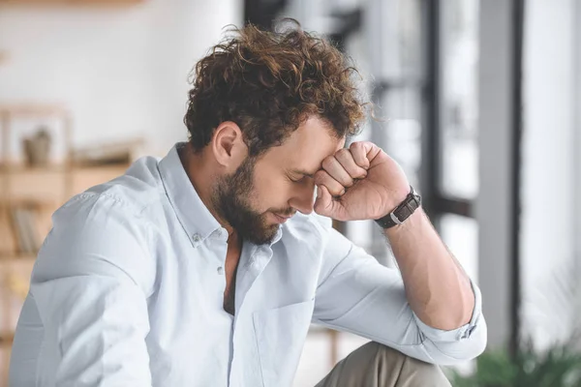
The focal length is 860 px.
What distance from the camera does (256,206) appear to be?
1.63 m

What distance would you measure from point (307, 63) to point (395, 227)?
1.22 feet

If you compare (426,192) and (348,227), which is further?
(348,227)

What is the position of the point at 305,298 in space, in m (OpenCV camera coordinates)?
(0.03, 0.21, 1.73)

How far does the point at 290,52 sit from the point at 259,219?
1.05 ft

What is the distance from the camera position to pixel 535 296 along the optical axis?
271 centimetres

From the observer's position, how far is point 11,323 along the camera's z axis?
14.7 feet

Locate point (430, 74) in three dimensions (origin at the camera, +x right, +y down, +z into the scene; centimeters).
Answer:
(68, -58, 416)

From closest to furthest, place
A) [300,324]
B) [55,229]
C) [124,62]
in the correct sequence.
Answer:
[55,229] → [300,324] → [124,62]

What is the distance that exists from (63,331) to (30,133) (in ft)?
11.1

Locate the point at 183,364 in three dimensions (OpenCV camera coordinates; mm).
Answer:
(-196, 313, 1566)

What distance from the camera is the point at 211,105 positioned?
1.64 meters

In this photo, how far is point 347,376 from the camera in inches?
66.6

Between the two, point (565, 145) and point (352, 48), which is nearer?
point (565, 145)

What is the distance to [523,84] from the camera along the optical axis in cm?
270

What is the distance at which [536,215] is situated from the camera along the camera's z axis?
272 cm

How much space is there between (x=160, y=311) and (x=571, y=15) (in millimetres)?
1752

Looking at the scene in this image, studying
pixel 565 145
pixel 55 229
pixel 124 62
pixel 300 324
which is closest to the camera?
pixel 55 229

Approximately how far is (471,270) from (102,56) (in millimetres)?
2255

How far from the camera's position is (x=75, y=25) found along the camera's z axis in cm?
456

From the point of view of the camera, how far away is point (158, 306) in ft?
5.05

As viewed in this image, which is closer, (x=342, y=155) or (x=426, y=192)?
(x=342, y=155)

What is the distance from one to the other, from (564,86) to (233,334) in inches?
59.8
